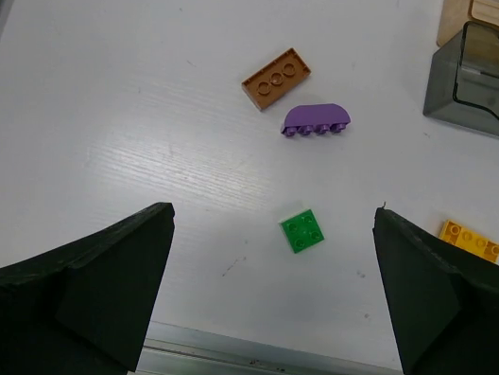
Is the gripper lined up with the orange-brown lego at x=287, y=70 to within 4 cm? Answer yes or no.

No.

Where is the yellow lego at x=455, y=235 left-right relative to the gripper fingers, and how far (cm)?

Right 17.2 cm.

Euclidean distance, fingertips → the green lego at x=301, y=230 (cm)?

~19.9 cm.

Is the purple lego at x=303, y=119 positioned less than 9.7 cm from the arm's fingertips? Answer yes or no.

No.

